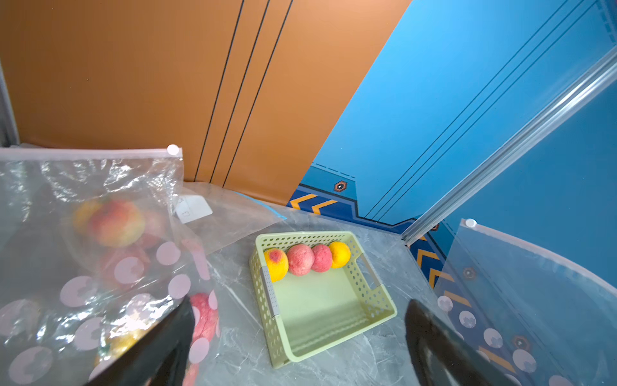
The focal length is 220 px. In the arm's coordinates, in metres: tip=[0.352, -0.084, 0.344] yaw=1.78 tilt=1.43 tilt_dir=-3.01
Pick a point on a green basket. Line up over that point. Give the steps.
Green basket: at (318, 308)
Spot straight below the gripper: below the picture
Error right in the picture ≈ 0.217 m
Error up in the picture ≈ 0.195 m
Picture right, in the arm's axes = (cos(yaw), sin(yaw)) = (cos(1.78), sin(1.78)) = (-0.208, 0.978)
Picture up, in the arm's axes = (-sin(yaw), cos(yaw)) = (-0.978, -0.208)
Move = error right × picture right + error up × picture up = 0.217 × (-0.208, 0.978) + 0.195 × (-0.978, -0.208) = (-0.236, 0.172) m
Target = tip + move = (0.352, -0.084) + (-0.236, 0.172) = (0.116, 0.088) m
Distance to move = √((-0.236)² + 0.172²) = 0.292 m
Lined up to begin with (within 0.02 m)? 0.292 ≥ 0.02, so no
